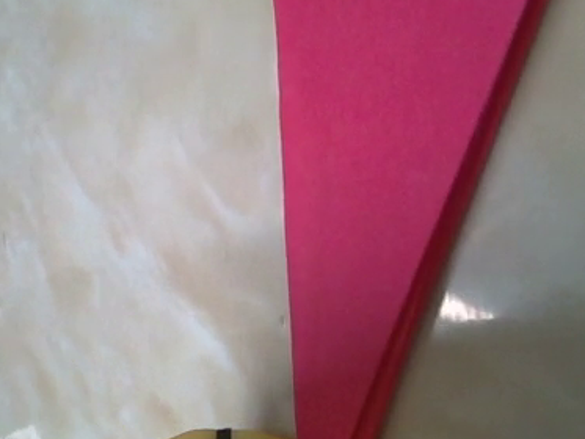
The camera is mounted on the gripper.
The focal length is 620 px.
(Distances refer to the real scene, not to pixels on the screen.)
The distance from the point at 344,55 to the point at 165,21 is 4 centimeters.
The extra depth of the point at 74,16 over the point at 439,203 is 5 centimeters.
Between the point at 165,21 and the point at 336,14, the lens is nearest to the point at 336,14.
A straight line from the point at 206,174 to the point at 74,16 would be 5 centimeters long.
Of the point at 344,55 and the point at 206,174, the one nearer the lens is the point at 344,55.
Looking through the camera, the point at 551,270 is about 6 centimeters away.
